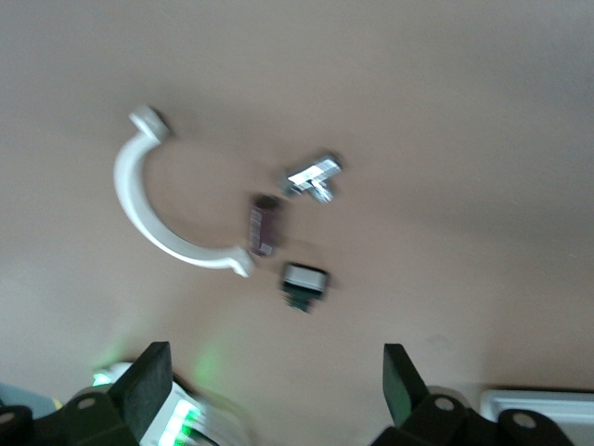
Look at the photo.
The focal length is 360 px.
<question>Is the small black switch at (304, 283) at a shallower depth than the spot at pixel (505, 30)?</question>
<answer>no</answer>
<question>If you measured from the camera, would the spot at pixel (382, 119) or the white curved clamp at (152, 214) be closer?</question>
<answer>the spot at pixel (382, 119)</answer>
<question>Camera distance of the spot at pixel (366, 106)? Roughly is fine. Spell it out.</question>
<answer>thirty centimetres</answer>
<question>When you look at this photo, can you tell me which of the two, the spot at pixel (544, 289) or the spot at pixel (283, 101), is positioned farther away from the camera that took it?</question>
<answer>the spot at pixel (544, 289)</answer>
<question>Distance, the spot at pixel (382, 119) to the spot at pixel (505, 30)? Roughly is fine. Spell it out.</question>
<answer>ten centimetres</answer>
<question>What's the as-the-crow-flies distance from the small black switch at (304, 283) to the spot at pixel (544, 289)? Roughly is fine. Spell it out.</question>
<answer>twenty-five centimetres</answer>
<question>What depth does the camera see the spot at pixel (187, 130) at? Roughly is fine. Spell it out.</question>
<answer>thirty-five centimetres</answer>
<question>How far does the spot at pixel (501, 163) lie from the point of view of this shot? Roughly is fine. Spell it out.</question>
<answer>thirty-one centimetres</answer>
